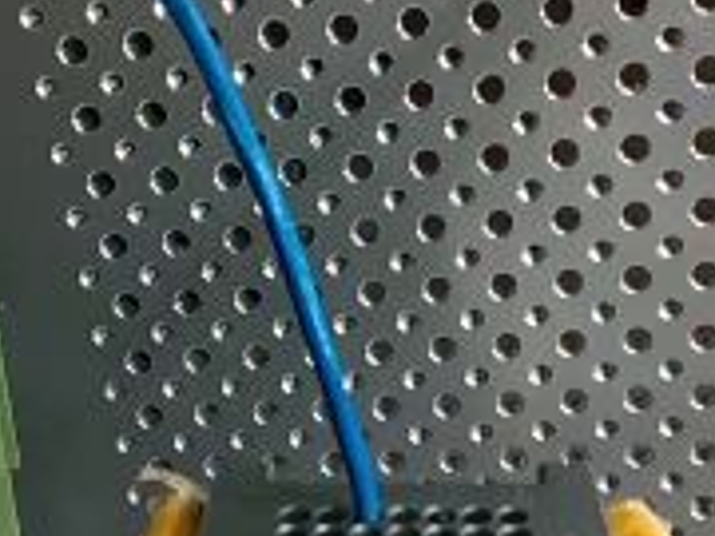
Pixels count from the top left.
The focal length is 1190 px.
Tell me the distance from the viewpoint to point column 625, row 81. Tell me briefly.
13.5 inches.
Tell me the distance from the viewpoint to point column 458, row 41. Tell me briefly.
13.4 inches.
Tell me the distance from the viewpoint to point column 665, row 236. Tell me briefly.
13.9 inches.
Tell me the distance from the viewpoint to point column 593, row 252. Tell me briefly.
14.1 inches.
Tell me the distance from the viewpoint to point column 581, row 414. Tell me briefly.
14.8 inches.
